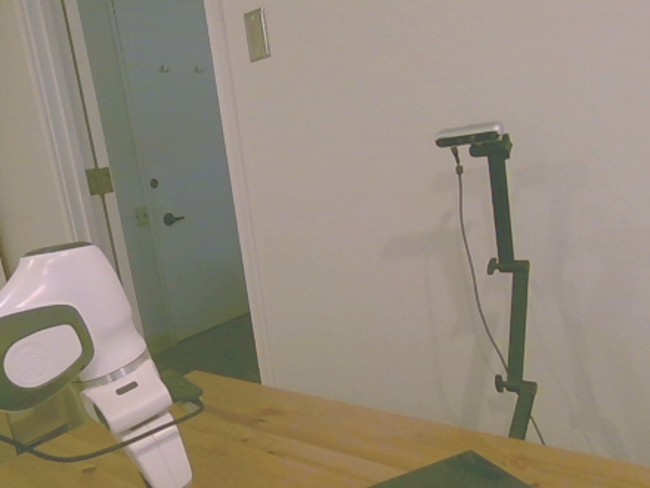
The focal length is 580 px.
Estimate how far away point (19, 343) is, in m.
0.488
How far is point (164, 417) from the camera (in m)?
0.558
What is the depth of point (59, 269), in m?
0.537
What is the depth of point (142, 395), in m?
0.555
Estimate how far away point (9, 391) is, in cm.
48.8
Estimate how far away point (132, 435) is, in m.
0.544
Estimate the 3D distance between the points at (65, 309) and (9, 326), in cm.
5.0
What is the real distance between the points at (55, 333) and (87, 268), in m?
0.075
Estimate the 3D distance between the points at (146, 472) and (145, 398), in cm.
6.8
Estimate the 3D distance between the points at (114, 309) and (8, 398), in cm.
12.6
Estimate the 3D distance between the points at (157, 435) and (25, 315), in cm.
16.1
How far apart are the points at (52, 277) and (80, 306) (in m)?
0.037
